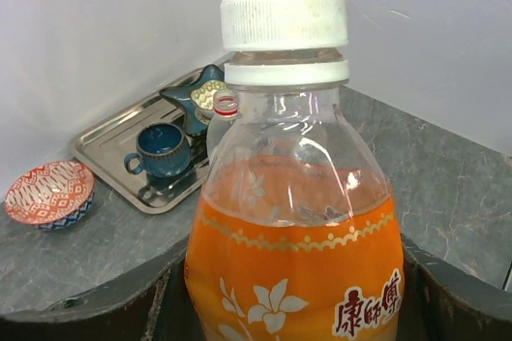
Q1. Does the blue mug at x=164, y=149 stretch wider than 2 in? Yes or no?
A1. yes

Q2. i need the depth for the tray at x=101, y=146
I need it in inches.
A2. 26.8 in

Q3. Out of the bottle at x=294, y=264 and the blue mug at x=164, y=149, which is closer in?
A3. the bottle

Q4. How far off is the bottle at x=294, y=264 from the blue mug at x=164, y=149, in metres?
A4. 0.623 m

